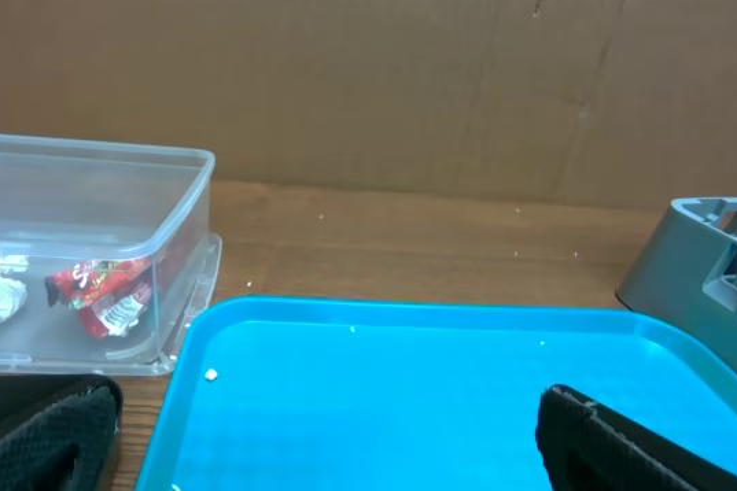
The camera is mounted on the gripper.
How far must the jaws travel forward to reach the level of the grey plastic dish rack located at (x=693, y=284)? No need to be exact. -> 25 cm.
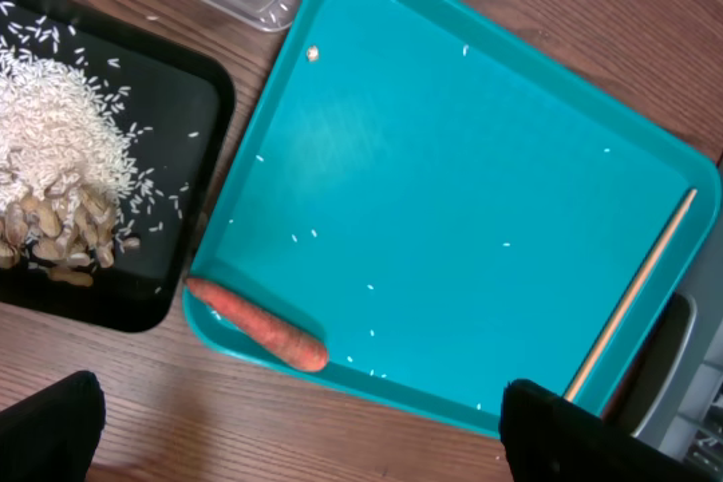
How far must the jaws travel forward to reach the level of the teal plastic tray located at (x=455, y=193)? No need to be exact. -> 26 cm.
